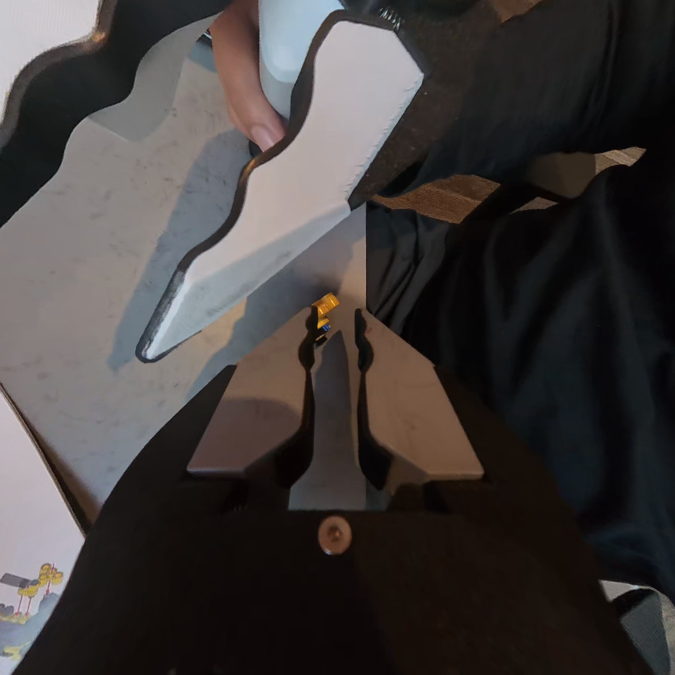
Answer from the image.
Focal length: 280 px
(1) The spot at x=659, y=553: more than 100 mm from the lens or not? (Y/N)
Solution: Y
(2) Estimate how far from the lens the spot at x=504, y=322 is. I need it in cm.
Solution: Estimated at 20.9 cm.
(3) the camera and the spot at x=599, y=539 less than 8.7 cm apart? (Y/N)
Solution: N
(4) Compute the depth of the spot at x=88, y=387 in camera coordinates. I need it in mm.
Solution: I'd say 134 mm.
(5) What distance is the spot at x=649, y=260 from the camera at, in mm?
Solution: Approximately 165 mm.
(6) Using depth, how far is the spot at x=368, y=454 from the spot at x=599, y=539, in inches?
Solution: I get 8.2 in.
